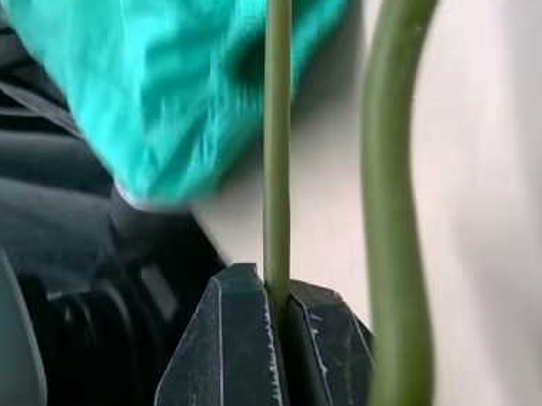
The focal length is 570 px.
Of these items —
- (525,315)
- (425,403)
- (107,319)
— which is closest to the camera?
(425,403)

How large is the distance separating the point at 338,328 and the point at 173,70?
153 mm

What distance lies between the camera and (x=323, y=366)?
0.06 meters

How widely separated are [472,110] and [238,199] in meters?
0.09

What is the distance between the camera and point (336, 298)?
77 millimetres

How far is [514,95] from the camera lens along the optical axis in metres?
0.14

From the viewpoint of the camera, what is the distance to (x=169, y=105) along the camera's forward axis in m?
0.21

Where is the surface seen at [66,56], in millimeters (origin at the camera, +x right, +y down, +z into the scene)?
(-104, -75, 288)

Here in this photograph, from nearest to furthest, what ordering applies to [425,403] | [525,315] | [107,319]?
[425,403] < [525,315] < [107,319]

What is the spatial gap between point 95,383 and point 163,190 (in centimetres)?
19.7

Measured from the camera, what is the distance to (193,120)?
199 mm

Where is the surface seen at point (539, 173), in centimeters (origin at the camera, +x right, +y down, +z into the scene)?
(5.9, -0.6, 13.0)

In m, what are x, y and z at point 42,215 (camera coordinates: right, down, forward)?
(-0.345, 0.017, 0.838)

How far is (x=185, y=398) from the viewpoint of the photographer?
6.5 cm

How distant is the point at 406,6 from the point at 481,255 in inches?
3.52

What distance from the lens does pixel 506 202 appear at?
5.28 inches

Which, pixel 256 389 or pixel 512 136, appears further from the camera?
pixel 512 136

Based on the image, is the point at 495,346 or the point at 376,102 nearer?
the point at 376,102

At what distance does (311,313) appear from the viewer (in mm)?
72

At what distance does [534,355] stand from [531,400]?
0.033 ft

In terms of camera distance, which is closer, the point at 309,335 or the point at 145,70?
the point at 309,335

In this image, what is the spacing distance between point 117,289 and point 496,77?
310mm

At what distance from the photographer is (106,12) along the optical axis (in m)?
0.25
